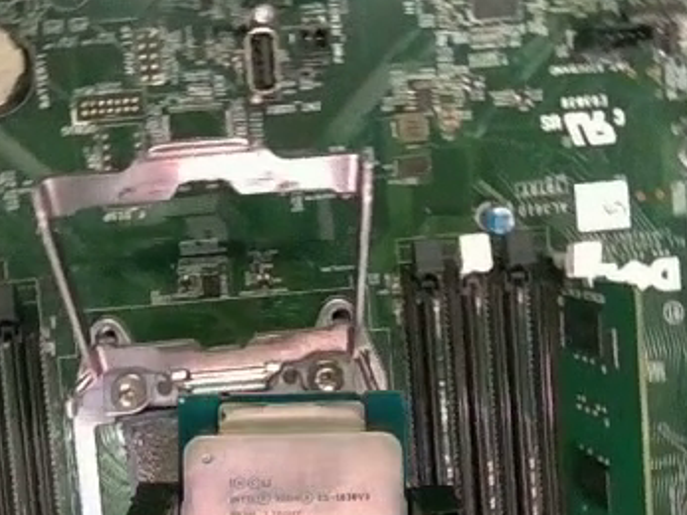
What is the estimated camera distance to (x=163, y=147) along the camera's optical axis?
0.182 metres

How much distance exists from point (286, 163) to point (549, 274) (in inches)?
2.61

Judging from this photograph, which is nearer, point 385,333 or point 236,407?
point 236,407

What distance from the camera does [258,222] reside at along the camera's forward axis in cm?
18.8

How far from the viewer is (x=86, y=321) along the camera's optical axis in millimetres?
184

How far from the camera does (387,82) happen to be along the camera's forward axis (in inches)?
7.45

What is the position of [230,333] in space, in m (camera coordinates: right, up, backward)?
(-0.027, -0.018, -0.189)

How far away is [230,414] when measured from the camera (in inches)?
6.15

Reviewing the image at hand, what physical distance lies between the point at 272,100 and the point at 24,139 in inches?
2.36

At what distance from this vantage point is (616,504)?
17.8 cm

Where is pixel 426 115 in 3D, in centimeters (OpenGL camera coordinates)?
(2.0, 3.4, -19.1)

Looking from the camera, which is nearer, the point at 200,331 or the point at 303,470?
the point at 303,470

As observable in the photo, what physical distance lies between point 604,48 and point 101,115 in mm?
120

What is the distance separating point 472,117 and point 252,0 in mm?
60

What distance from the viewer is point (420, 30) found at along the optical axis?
18.9 cm

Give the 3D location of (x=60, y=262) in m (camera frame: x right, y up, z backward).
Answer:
(-0.067, -0.001, -0.182)

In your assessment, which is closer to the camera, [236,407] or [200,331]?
[236,407]

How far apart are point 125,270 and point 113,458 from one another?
0.148 feet

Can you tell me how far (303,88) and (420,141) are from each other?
3.1cm

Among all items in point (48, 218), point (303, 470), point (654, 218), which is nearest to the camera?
point (303, 470)

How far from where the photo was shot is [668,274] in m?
0.202

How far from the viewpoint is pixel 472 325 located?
19.2 centimetres

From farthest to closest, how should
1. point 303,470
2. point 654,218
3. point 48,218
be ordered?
1. point 654,218
2. point 48,218
3. point 303,470
